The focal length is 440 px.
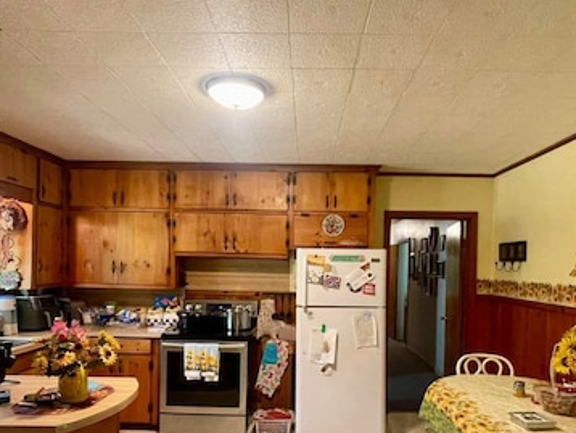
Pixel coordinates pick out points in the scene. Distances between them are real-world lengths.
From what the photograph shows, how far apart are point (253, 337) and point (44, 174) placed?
2324 millimetres

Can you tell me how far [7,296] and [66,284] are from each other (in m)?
0.57

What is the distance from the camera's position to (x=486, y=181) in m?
4.32

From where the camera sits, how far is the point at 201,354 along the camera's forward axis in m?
3.56

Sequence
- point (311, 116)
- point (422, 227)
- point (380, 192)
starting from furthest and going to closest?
point (422, 227), point (380, 192), point (311, 116)

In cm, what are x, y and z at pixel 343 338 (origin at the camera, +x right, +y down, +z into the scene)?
(47, 103, 350)

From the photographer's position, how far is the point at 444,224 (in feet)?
17.9

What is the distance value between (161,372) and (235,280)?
3.85 ft

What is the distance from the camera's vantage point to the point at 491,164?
13.0 feet

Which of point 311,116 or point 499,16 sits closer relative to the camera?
point 499,16

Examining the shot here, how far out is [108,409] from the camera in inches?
70.2

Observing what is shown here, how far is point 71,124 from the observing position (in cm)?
325

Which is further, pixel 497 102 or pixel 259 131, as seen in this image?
pixel 259 131

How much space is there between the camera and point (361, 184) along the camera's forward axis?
13.6 feet

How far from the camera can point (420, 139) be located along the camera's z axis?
3.29 meters

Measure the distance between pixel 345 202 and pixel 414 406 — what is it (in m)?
2.26

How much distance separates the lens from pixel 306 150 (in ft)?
12.2

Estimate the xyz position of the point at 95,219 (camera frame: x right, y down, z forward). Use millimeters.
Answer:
(-1817, 61, 4304)

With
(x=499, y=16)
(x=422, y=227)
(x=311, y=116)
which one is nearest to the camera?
(x=499, y=16)

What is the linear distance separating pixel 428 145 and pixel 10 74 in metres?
2.72

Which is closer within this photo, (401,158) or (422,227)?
(401,158)

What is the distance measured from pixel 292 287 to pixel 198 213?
116 cm

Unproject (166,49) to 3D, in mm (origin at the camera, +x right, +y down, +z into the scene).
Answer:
(-534, -730, 2108)
